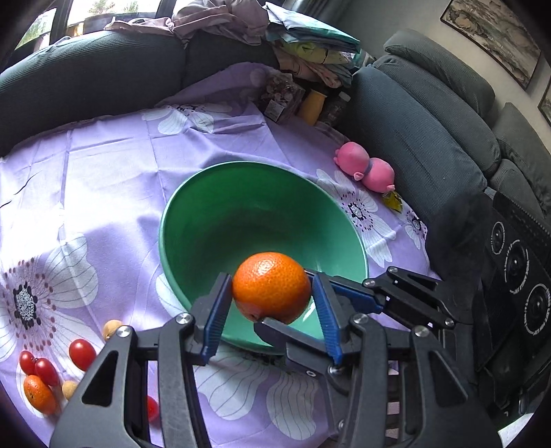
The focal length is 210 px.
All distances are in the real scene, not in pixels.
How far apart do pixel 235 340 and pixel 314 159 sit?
1.469 ft

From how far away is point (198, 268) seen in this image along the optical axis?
20.7cm

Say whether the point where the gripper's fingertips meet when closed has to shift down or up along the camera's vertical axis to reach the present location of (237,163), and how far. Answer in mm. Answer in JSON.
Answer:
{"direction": "up", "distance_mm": 106}

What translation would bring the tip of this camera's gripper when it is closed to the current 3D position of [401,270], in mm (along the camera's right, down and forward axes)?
(90, -2, 1)

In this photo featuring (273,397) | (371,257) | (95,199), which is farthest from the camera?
(371,257)

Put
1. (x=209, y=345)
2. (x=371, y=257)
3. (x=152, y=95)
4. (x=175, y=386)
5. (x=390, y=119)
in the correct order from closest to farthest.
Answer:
(x=175, y=386), (x=209, y=345), (x=371, y=257), (x=152, y=95), (x=390, y=119)

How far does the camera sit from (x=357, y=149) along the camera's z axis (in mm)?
485

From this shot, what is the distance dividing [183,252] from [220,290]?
110 mm

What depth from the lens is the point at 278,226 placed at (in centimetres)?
29.1

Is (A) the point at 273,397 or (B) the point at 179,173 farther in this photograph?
(B) the point at 179,173

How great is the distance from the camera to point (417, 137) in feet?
1.745

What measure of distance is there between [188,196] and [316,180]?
24.9cm

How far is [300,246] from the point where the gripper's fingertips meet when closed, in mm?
159

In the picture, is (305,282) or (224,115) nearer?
(305,282)

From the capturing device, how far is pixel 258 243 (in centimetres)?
26.8

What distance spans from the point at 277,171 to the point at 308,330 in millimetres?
185

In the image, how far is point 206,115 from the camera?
384 mm

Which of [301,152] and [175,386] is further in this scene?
[301,152]

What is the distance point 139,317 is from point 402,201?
704 millimetres

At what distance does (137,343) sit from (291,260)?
90 mm

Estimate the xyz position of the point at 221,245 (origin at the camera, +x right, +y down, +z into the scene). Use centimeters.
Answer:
(-6.5, 2.3, 24.4)

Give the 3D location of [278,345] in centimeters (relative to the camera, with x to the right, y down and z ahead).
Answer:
(0.1, 6.1, 9.5)

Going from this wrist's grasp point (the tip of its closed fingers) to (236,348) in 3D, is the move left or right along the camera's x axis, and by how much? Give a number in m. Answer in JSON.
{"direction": "left", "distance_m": 0.035}

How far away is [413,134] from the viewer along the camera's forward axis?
1.765 feet

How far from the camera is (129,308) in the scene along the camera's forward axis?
0.154m

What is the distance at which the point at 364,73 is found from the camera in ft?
2.069

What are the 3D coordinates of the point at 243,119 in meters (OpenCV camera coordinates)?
(-0.072, -0.227, 0.411)
